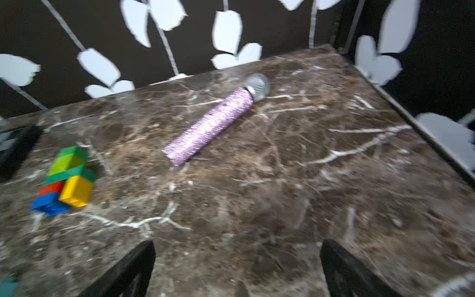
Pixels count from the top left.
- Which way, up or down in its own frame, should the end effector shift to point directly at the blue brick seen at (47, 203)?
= down
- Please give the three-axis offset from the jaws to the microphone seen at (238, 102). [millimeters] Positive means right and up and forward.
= (4, 26, 255)
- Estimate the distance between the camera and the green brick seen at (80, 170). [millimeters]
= 289
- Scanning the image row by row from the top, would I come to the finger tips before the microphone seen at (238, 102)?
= no
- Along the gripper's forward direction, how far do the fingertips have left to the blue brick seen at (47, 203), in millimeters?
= 134
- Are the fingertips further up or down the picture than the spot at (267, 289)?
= up
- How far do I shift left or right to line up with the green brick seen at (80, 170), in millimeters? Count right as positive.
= -271
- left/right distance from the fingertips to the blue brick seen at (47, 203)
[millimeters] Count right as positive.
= -295
